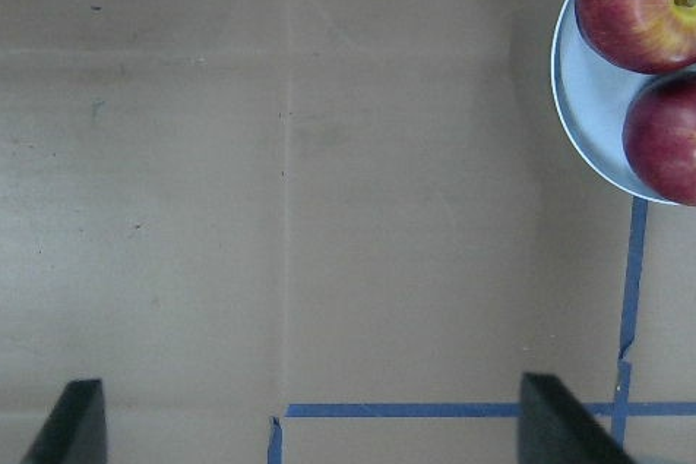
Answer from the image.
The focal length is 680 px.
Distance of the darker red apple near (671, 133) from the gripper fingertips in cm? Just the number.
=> 32.1
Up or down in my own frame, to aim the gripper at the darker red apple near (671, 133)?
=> up
